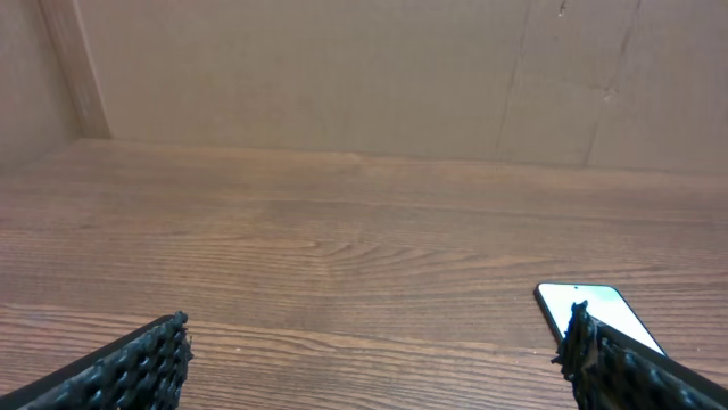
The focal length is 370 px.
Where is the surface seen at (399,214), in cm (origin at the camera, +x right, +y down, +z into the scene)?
(4.3, 1.1, 46.3)

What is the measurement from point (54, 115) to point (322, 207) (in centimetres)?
50.1

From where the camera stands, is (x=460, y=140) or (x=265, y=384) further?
(x=460, y=140)

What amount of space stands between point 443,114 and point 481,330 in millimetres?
374

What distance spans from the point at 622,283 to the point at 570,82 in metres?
0.322

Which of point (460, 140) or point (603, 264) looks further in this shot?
point (460, 140)

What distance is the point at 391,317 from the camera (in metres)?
0.318

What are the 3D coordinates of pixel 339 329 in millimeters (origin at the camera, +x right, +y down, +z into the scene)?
(-21, 102, 306)

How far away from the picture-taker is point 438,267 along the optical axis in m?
0.377

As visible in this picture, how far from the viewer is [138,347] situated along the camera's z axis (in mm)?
73

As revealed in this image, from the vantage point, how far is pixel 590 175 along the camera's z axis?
0.569 metres

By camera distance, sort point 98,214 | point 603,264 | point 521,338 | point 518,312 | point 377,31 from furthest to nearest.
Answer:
point 377,31 → point 98,214 → point 603,264 → point 518,312 → point 521,338

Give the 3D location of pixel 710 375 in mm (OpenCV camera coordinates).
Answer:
(260, 127, 276)

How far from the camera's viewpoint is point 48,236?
1.326 feet

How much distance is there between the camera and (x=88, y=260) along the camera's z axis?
0.372m

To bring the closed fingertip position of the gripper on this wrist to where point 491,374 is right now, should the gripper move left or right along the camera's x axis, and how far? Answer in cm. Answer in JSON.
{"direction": "right", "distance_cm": 9.5}

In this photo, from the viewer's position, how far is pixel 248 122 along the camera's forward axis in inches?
24.35

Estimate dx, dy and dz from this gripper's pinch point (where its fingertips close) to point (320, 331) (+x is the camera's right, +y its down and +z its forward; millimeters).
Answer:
(-36, 69, 208)

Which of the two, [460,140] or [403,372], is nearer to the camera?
[403,372]

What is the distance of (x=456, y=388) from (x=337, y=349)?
0.305ft

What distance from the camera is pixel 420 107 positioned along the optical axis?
584 mm

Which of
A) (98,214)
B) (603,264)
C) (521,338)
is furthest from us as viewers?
(98,214)

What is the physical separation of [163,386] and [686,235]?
0.556m

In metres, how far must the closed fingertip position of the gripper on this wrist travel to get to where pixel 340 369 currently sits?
0.199

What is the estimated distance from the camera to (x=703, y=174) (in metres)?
0.582

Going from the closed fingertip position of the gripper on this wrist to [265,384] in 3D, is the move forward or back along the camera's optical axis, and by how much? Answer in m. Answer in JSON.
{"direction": "forward", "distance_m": 0.167}

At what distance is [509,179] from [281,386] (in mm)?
438
